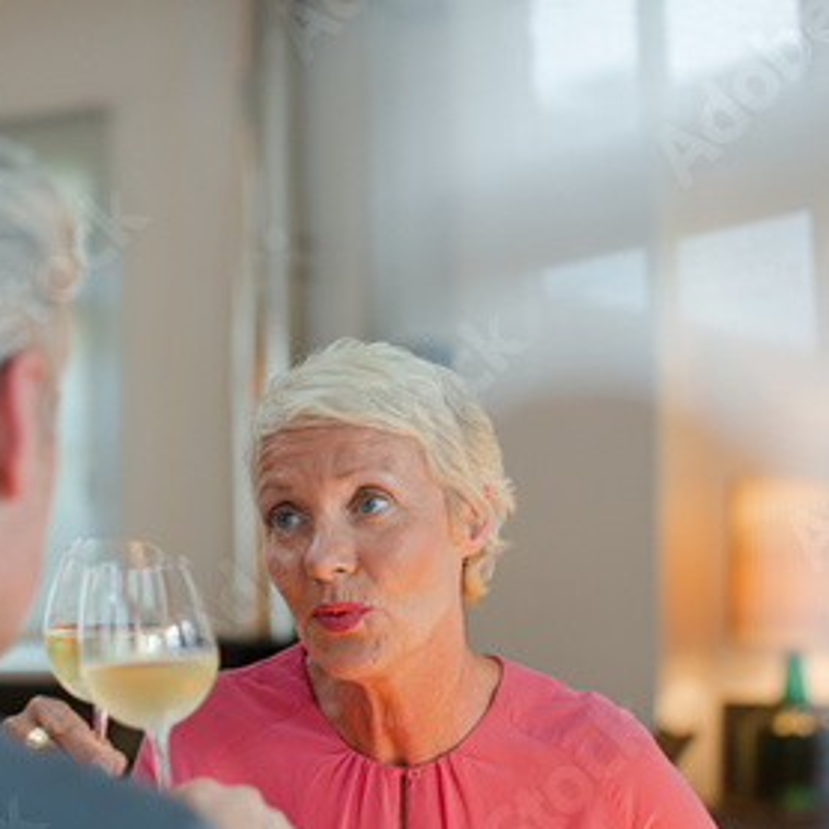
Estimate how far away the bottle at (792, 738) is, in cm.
314.6
